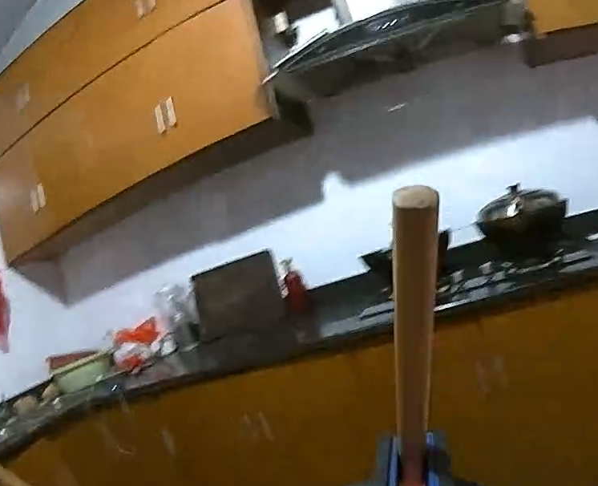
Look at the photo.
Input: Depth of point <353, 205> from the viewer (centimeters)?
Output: Roughly 196.6 cm.
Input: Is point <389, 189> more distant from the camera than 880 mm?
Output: Yes.
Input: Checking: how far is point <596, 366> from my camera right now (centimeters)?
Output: Roughly 115.6 cm.
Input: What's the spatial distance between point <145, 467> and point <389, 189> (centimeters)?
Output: Roughly 144.7 cm.
